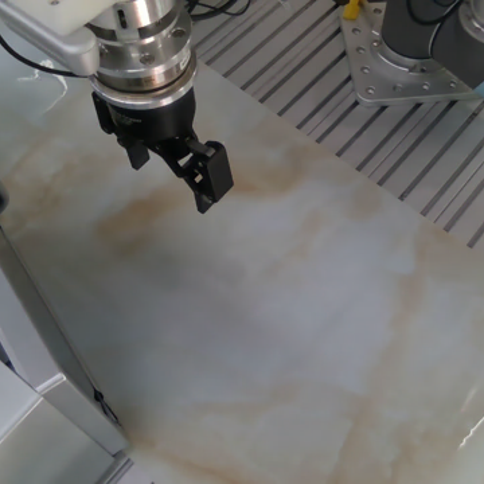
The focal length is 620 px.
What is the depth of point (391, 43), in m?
0.996
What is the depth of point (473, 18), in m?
0.833
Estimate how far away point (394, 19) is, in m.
0.958
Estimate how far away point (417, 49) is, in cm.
97.7
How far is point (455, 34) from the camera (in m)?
0.887
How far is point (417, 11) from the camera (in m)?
0.917
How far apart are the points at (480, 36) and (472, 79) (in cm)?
7.7
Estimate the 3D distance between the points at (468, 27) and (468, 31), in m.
0.005
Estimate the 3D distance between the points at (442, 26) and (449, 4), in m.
0.031
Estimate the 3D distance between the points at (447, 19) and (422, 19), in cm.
3.9
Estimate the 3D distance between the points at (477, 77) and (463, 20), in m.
0.083
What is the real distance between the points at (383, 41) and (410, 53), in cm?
5.5
